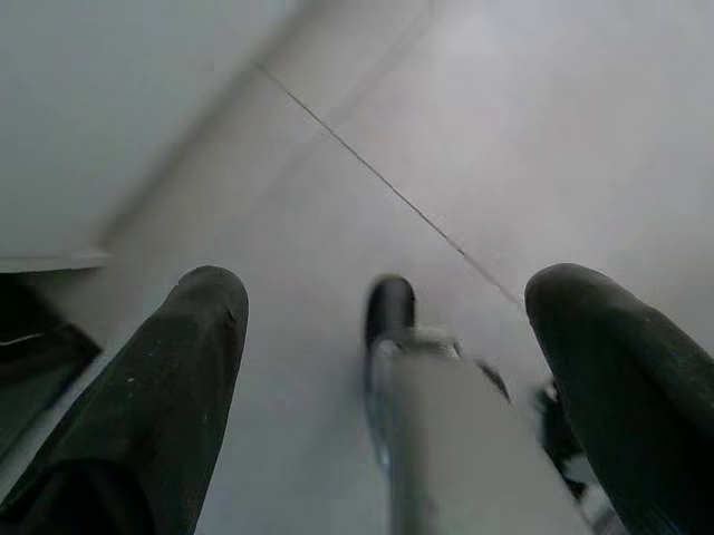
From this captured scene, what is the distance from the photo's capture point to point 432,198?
0.607m

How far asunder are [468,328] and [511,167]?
222 mm

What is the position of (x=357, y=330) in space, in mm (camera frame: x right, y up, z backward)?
(-4, -86, -611)

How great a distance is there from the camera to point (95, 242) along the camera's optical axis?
0.612 metres

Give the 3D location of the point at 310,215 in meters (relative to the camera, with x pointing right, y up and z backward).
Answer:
(-0.067, 0.068, -0.610)

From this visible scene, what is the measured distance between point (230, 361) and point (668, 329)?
75 millimetres

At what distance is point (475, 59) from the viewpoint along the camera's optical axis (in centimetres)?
60.0

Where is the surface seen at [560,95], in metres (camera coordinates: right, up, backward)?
(0.265, 0.227, -0.601)

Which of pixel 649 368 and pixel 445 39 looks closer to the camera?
pixel 649 368

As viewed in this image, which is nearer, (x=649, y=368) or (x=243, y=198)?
(x=649, y=368)

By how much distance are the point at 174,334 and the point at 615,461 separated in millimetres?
74

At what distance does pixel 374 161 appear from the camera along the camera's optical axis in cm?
60.7

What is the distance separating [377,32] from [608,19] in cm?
30.6

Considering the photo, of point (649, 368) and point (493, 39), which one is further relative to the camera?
point (493, 39)

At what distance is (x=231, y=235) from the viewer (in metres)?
0.610

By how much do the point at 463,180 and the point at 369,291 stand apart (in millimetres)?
194

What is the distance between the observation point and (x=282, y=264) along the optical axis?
61.1 centimetres

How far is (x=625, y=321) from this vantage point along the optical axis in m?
0.075

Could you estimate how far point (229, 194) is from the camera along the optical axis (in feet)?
1.997

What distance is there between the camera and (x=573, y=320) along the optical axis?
0.085 meters

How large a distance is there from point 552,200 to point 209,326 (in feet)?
1.991
